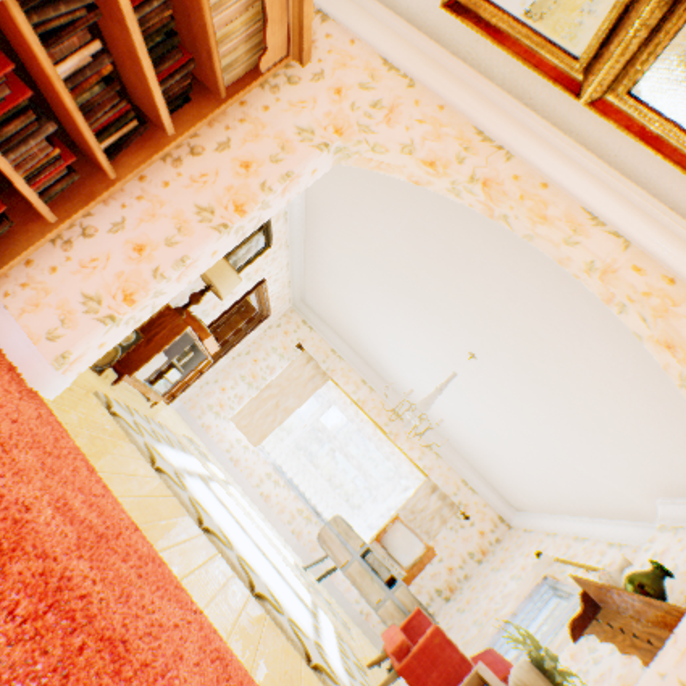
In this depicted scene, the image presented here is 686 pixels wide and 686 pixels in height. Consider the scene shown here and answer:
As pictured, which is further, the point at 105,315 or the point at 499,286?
the point at 499,286

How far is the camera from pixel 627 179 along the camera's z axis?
120 inches

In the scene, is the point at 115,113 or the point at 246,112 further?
the point at 246,112

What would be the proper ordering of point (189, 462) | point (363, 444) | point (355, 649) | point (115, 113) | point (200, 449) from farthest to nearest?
point (363, 444), point (200, 449), point (355, 649), point (189, 462), point (115, 113)

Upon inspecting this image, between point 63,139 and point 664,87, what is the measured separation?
3117 mm

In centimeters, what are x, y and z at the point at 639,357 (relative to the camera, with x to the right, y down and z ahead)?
(218, 8, 416)

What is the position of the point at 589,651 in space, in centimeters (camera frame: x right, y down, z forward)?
(197, 248, 473)

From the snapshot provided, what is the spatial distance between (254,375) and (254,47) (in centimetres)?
737

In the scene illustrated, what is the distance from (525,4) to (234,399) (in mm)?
8091

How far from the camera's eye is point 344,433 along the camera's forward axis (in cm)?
8003

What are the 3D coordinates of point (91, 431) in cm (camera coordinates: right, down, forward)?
(-156, 54, 308)

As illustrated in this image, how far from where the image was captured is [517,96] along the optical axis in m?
3.14

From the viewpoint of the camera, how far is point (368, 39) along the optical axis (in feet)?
10.9

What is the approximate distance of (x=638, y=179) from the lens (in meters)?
3.02

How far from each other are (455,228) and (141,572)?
12.0 ft

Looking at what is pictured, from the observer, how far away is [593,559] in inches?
260

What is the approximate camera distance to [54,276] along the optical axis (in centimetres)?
274

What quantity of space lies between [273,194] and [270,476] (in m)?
7.14

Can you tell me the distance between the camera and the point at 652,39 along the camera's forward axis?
2.38 m

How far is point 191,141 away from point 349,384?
23.6 feet

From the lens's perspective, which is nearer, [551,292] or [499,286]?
[551,292]

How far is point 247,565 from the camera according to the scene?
413 centimetres

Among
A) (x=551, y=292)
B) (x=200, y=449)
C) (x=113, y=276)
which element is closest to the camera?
(x=113, y=276)
